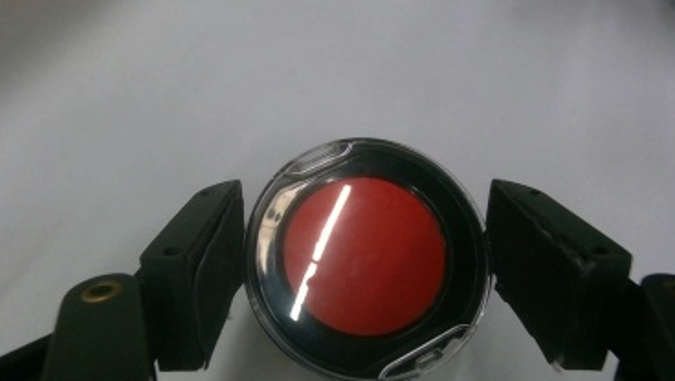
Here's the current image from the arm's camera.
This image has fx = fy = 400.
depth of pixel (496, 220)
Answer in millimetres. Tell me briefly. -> Measured from the camera, pixel (496, 220) is 92 mm away.
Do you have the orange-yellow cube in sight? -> nope
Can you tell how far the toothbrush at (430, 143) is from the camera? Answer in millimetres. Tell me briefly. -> I can't find the toothbrush in this picture.
